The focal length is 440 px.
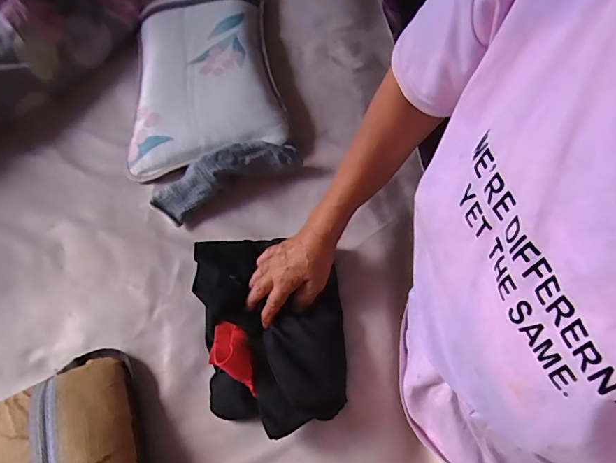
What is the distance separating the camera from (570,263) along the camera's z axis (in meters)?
0.19

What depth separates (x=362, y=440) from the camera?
18.50 inches

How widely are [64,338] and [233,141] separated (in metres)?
0.36

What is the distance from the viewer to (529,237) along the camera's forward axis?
0.690 ft

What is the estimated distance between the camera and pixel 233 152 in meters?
0.65

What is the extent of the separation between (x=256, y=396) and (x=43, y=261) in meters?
0.38

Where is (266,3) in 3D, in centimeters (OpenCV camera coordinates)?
(-8.0, -44.8, 91.5)

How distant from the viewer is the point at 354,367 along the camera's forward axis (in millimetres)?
519

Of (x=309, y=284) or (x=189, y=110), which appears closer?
(x=309, y=284)

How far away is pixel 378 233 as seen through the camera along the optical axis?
61.5cm

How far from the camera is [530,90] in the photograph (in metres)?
0.22

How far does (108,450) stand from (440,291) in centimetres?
36.6

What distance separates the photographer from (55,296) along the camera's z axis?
606 mm

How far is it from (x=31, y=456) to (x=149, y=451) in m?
0.11

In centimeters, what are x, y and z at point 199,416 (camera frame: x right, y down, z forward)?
(-12.6, 21.6, 49.8)

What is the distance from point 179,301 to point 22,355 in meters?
0.21

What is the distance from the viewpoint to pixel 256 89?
0.73 meters

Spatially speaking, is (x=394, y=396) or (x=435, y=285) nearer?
(x=435, y=285)

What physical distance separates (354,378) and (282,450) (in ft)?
0.38

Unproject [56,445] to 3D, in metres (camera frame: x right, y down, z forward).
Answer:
(-0.252, 0.216, 0.432)

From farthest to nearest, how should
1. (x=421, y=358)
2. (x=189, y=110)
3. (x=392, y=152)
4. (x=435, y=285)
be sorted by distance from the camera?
(x=189, y=110)
(x=392, y=152)
(x=421, y=358)
(x=435, y=285)

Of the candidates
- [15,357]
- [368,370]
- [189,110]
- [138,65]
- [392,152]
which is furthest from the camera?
[138,65]

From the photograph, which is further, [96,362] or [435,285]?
[96,362]
